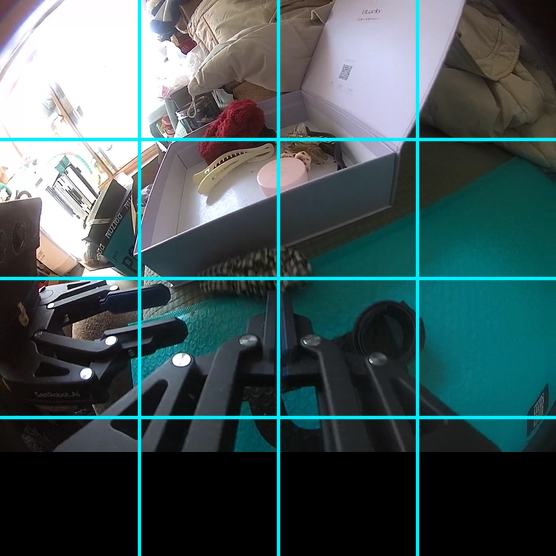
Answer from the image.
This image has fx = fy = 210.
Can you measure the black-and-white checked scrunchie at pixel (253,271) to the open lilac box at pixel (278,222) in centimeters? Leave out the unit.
4.0

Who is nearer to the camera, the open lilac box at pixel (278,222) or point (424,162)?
open lilac box at pixel (278,222)

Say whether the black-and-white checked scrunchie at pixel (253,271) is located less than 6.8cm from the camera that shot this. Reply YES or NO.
NO.

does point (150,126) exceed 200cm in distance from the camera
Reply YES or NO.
NO.

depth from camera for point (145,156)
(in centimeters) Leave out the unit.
182.5

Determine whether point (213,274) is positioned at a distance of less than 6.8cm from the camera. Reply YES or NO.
NO.

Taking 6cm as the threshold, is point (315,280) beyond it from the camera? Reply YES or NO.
YES.

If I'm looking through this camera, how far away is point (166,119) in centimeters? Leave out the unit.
103.2

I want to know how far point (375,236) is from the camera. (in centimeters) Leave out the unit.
16.0

